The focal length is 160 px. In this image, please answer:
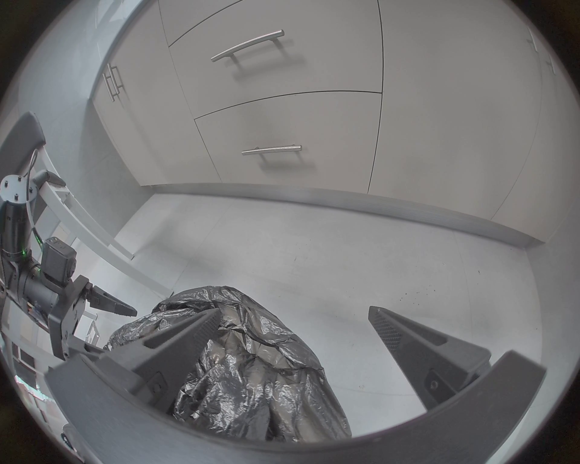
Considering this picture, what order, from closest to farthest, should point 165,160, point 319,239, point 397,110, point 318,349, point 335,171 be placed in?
1. point 397,110
2. point 318,349
3. point 335,171
4. point 319,239
5. point 165,160

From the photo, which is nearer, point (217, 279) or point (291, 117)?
point (291, 117)

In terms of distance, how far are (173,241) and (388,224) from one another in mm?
733

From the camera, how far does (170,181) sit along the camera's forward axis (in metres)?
0.592

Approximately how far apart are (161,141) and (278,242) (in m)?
0.577

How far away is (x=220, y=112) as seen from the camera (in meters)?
0.299

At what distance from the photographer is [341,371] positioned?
215 mm

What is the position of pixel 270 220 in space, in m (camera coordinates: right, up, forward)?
(-0.060, 0.036, 0.491)

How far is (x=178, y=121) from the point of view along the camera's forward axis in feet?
1.137

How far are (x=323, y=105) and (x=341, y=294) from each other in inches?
14.70

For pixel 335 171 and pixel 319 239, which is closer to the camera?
pixel 335 171

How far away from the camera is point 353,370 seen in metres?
0.211

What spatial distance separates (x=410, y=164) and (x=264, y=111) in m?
0.316

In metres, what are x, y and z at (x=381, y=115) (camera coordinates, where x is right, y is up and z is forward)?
(0.158, 0.201, 0.208)

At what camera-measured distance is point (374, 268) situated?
1.100 feet

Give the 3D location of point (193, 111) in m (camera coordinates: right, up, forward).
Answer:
(-0.256, 0.320, 0.310)

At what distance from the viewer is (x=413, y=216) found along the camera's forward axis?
381mm

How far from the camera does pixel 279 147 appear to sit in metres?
0.316

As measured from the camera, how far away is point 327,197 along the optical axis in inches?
18.00

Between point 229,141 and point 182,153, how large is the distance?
23.8 centimetres

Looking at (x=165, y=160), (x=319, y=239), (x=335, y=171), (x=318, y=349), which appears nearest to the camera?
(x=318, y=349)

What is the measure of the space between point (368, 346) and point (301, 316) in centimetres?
14.5

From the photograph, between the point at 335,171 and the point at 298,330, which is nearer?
the point at 298,330
